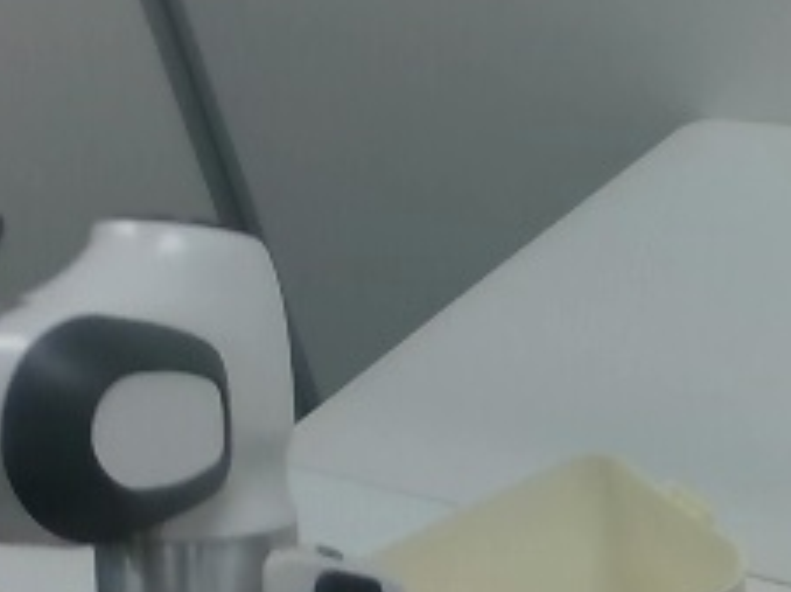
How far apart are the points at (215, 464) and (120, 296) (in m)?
0.076
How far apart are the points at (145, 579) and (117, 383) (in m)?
0.112
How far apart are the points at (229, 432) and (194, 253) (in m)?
0.075
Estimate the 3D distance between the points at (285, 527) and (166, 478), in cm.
9.3
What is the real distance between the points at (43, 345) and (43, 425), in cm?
3.2
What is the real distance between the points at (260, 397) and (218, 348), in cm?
3.1
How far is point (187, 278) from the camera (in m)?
0.869
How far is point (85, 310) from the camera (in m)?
0.827
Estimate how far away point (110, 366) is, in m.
0.809
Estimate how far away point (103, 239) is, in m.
0.877
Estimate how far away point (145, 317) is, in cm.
84.6
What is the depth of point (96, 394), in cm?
80.3
